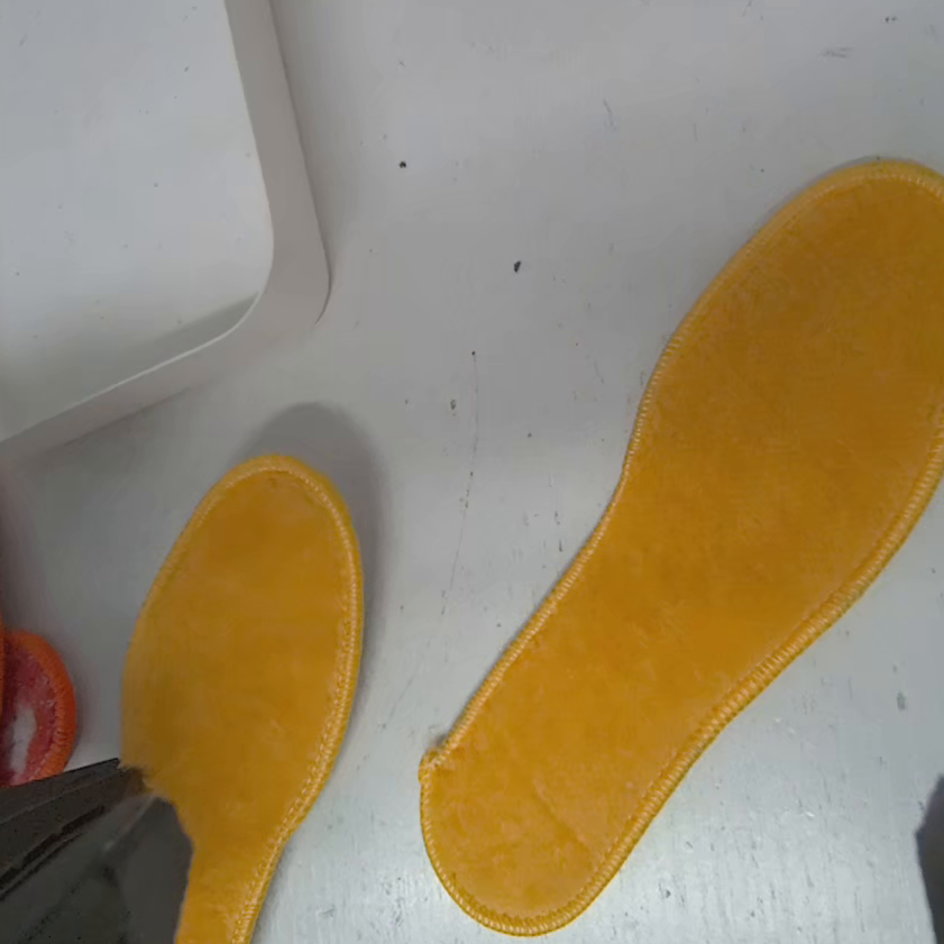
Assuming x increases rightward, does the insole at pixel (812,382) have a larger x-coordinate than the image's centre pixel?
yes
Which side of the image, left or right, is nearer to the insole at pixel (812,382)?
right
